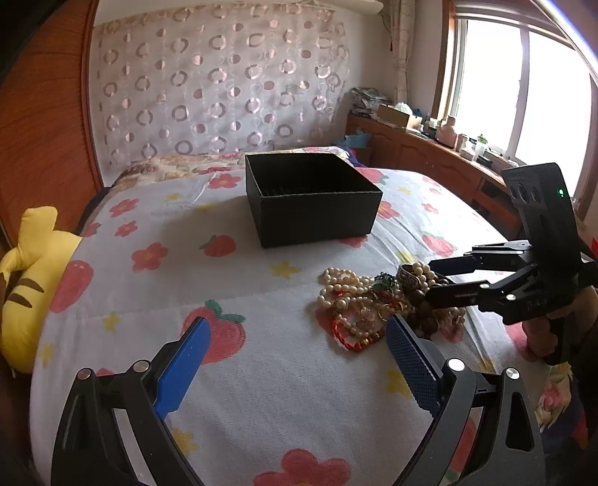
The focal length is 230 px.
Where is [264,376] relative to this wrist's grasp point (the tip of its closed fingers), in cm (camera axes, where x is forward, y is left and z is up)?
(0.1, 2.1, -4.4)

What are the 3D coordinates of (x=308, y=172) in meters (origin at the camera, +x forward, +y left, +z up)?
(0.311, -0.013, 0.115)

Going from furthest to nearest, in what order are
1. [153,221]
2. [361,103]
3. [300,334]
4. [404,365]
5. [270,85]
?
[361,103]
[270,85]
[153,221]
[300,334]
[404,365]

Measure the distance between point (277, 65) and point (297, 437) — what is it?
221.5 centimetres

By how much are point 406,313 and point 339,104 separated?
2.314 meters

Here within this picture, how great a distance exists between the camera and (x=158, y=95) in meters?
1.290

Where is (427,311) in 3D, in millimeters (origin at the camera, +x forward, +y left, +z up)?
(154, -99, -44)

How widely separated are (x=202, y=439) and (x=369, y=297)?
0.535ft

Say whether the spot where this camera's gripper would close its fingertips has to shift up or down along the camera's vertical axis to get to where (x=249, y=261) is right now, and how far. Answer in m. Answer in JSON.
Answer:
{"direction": "up", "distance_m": 0.028}

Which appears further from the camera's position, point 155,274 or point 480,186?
point 480,186

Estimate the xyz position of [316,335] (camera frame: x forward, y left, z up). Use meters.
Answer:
(0.159, -0.013, -0.059)

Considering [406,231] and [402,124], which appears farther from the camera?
[402,124]

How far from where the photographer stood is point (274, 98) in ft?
5.525

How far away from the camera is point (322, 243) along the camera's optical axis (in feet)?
0.787

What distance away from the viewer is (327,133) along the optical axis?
2045 millimetres

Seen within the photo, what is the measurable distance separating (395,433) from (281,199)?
198 millimetres

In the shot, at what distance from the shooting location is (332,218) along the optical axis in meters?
0.225

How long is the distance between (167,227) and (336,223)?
19.6cm

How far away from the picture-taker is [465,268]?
188mm

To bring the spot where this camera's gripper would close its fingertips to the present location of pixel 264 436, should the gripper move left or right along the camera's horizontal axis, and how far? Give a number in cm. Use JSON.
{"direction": "left", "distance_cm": 2.0}

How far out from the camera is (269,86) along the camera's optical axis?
1.601 m

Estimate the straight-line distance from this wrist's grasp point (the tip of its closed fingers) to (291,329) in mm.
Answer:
37

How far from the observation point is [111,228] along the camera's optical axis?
23.4 centimetres

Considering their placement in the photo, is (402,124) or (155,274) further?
(402,124)

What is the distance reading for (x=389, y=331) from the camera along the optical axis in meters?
0.106

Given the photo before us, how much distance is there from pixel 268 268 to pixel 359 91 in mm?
2346

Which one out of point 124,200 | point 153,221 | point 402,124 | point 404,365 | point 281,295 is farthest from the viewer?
point 402,124
